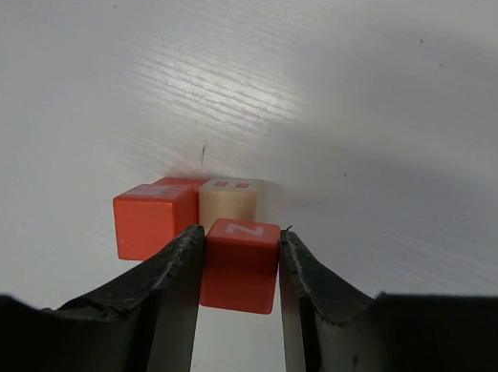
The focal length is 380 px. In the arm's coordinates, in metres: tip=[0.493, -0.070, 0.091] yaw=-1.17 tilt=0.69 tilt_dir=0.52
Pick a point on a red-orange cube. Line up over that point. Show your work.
Red-orange cube: at (240, 263)
Spot straight below the gripper: (240, 237)
Offset right in the image: about 0.001 m
Offset up in the image: about -0.009 m
Image right, in the arm's axes = (cos(yaw), sin(yaw)) = (cos(-1.17), sin(-1.17)) = (0.390, -0.921)
Image up, in the arm's axes = (-sin(yaw), cos(yaw)) = (0.921, 0.390)
Move = offset right * image right + offset up * image up = 0.001 * (0.390, -0.921) + (-0.009) * (0.921, 0.390) = (-0.008, -0.004) m
Goal = tip + move = (0.493, -0.070) + (-0.008, -0.004) = (0.485, -0.074) m
Length of the move = sqrt((-0.008)^2 + (-0.004)^2) = 0.009 m
Lined up to begin with (within 0.02 m)? 0.009 < 0.02, so yes
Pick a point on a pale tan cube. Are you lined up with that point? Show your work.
Pale tan cube: at (230, 201)
Spot straight below the gripper: (240, 237)
Offset right in the image: about -0.011 m
Offset up in the image: about 0.005 m
Image right, in the arm's axes = (cos(yaw), sin(yaw)) = (cos(-1.17), sin(-1.17)) = (0.390, -0.921)
Image up, in the arm's axes = (-sin(yaw), cos(yaw)) = (0.921, 0.390)
Move = offset right * image right + offset up * image up = -0.011 * (0.390, -0.921) + 0.005 * (0.921, 0.390) = (0.000, 0.012) m
Goal = tip + move = (0.493, -0.070) + (0.000, 0.012) = (0.493, -0.058) m
Length of the move = sqrt(0.000^2 + 0.012^2) = 0.012 m
Lined up (within 0.02 m)? 0.012 < 0.02, so yes
